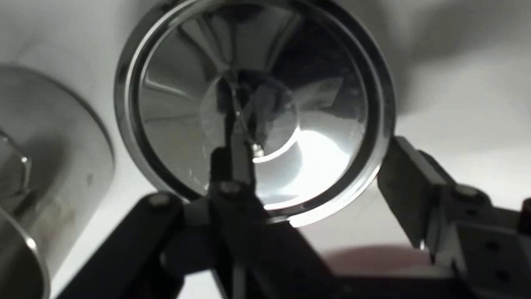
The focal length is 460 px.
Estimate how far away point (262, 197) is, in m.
0.171
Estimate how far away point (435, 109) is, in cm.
17.7
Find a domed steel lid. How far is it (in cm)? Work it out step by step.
Location: (247, 31)
Opposite edges: (120, 60), (393, 126)
Size in pixels = sqrt((393 - 120)^2 + (126 - 60)^2) = 281 px
Actual size: about 9.7 cm
Depth = focal length * actual size / size in pixels = 460 * 9.7 / 281 = 15.9 cm
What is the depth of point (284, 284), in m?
0.082
